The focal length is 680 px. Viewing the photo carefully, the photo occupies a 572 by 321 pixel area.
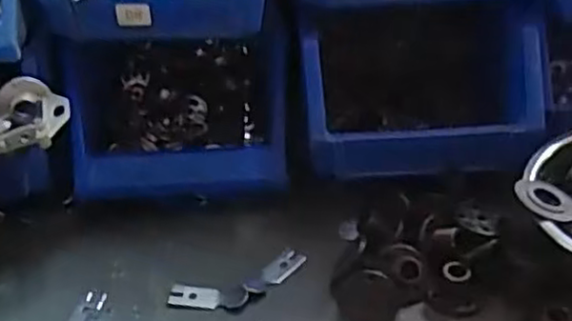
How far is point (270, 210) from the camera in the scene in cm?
63.7

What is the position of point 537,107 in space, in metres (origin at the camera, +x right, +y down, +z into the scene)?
(0.215, -0.047, 0.607)

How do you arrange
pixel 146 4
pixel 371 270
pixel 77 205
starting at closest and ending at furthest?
pixel 371 270 < pixel 146 4 < pixel 77 205

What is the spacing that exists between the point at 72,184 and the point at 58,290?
0.104 metres

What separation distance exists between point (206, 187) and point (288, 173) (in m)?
0.078

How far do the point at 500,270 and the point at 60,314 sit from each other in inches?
13.64

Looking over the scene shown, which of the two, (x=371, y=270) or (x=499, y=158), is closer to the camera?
(x=371, y=270)

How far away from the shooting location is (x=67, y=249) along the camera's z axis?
0.596 meters

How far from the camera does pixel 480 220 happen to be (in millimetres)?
568

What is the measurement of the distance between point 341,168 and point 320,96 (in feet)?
0.211

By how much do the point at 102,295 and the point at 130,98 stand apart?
0.861ft

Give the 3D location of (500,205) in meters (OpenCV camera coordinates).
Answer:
(0.174, 0.035, 0.579)

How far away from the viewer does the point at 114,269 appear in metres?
0.581

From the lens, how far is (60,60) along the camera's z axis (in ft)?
2.056

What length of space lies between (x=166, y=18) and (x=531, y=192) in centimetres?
32.8

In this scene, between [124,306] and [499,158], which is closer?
[124,306]

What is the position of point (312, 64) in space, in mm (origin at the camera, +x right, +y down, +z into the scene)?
(22, -84, 594)

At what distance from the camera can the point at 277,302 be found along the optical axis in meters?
0.548

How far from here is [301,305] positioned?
0.545m

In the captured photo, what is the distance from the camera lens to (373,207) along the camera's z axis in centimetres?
57.9

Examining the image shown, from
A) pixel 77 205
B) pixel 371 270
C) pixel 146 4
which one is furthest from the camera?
pixel 77 205

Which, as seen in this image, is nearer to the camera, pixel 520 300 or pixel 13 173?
pixel 520 300

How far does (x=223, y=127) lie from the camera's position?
74.2cm
